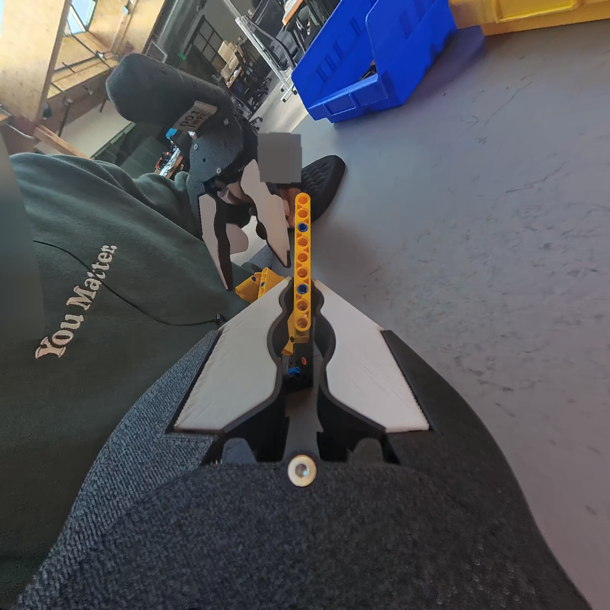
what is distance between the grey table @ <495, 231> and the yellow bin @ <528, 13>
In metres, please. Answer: 0.200 metres.
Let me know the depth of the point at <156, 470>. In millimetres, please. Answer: 55 millimetres.
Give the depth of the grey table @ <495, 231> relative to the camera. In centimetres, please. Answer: 17.7 centimetres.
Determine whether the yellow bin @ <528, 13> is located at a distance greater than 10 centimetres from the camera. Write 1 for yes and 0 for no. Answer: 1
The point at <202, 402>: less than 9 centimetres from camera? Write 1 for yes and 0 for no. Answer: 1
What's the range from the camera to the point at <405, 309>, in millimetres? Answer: 198 millimetres.
